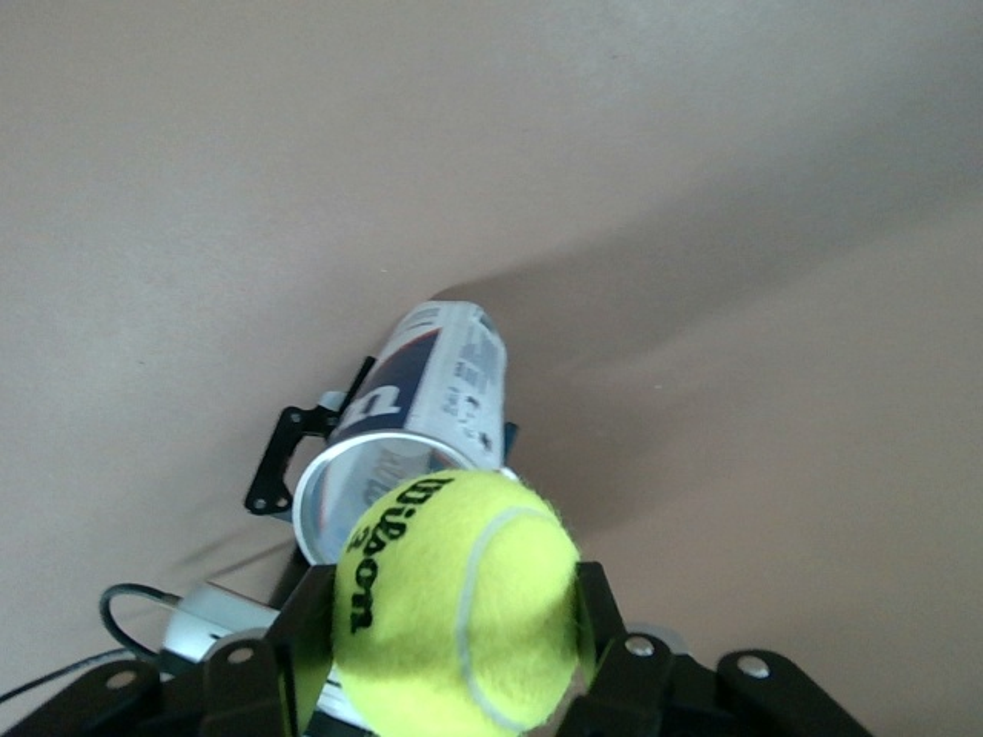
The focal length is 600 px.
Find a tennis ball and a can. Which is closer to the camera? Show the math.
Tennis ball: at (455, 613), depth ≈ 11.9 cm
Can: at (424, 413), depth ≈ 21.8 cm
Depths: 11.9 < 21.8
Closer to the camera: tennis ball
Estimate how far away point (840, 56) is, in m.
0.330
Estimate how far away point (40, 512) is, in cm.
44.1
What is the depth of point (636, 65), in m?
0.336
